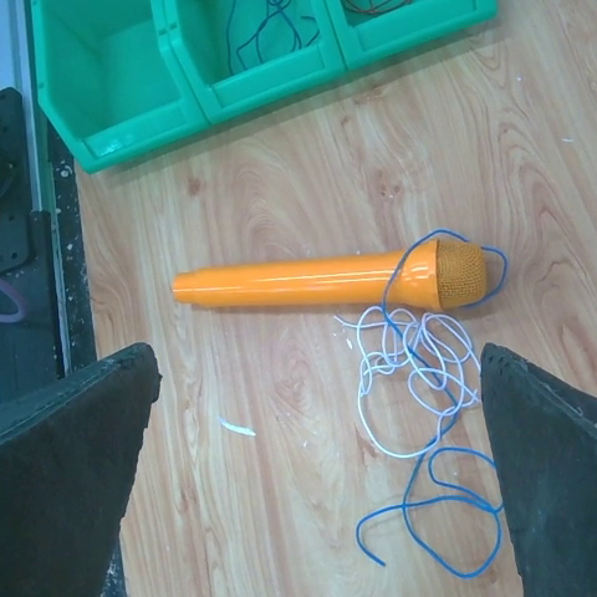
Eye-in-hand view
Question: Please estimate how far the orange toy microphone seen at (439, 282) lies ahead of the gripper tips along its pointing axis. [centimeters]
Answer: 14.4 cm.

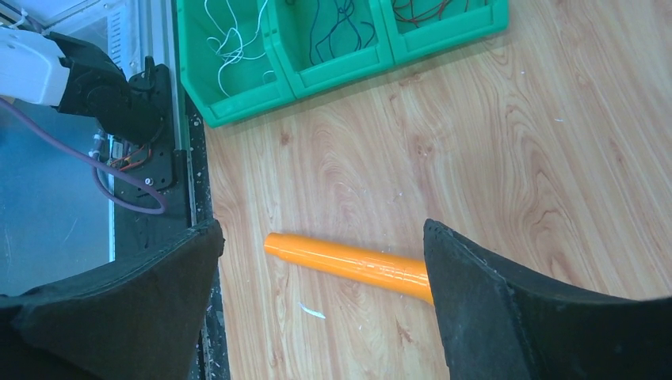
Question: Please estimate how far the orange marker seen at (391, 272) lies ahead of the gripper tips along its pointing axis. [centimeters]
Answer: 6.4 cm.

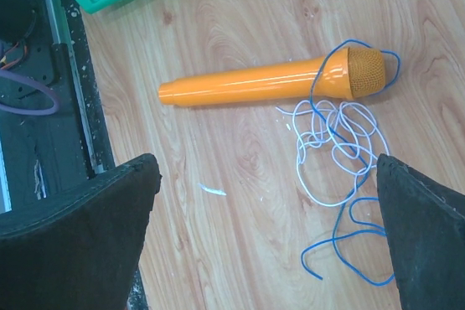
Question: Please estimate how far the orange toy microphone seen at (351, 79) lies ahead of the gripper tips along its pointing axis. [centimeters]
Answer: 14.7 cm.

